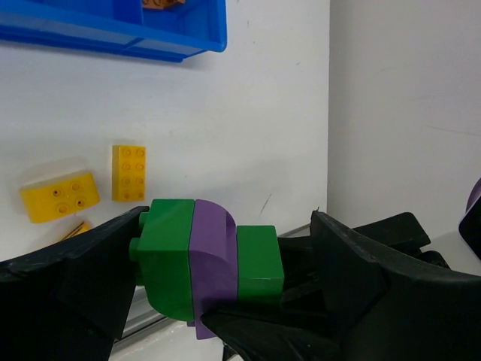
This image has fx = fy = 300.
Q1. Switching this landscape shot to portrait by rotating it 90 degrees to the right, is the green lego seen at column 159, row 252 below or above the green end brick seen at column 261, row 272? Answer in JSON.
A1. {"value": "above"}

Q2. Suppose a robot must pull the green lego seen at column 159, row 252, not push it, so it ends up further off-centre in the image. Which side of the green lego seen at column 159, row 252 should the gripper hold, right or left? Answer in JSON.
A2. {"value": "left"}

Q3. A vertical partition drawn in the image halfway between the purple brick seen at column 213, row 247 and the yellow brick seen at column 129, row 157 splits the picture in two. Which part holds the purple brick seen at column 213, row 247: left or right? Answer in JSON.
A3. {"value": "right"}

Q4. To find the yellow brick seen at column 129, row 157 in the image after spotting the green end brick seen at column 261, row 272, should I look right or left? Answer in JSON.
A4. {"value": "left"}

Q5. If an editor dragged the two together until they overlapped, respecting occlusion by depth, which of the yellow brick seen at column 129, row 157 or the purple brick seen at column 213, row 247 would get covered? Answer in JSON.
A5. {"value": "the yellow brick"}

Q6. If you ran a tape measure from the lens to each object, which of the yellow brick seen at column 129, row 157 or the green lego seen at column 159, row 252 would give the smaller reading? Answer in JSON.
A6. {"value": "the green lego"}

